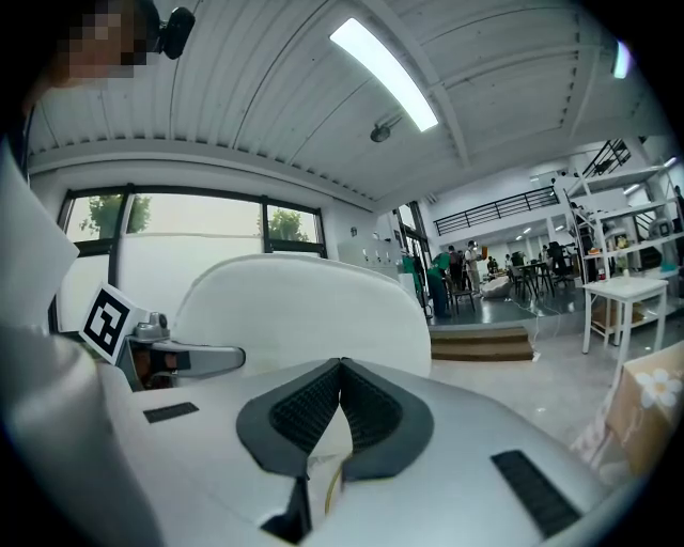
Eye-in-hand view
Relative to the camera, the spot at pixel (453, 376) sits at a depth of 144 centimeters.
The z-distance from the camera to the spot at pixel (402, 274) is 258 centimeters.
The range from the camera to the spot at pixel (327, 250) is 244 centimeters.
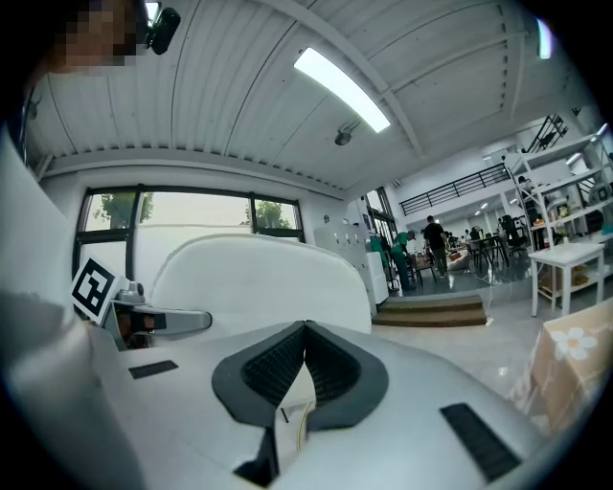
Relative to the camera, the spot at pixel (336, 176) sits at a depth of 265 centimeters.
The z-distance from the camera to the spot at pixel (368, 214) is 401 centimeters.
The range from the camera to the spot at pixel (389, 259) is 338 centimeters.
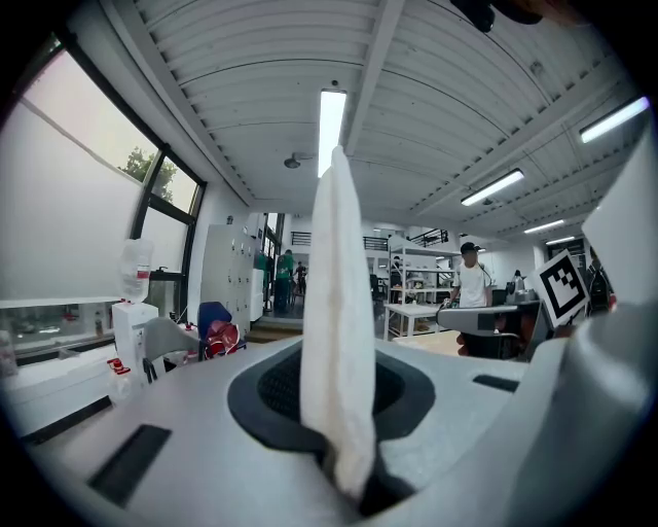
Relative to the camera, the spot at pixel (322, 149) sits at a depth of 144 centimeters.
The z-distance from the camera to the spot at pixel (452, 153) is 153 centimeters.
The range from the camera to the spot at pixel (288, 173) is 233 centimeters.
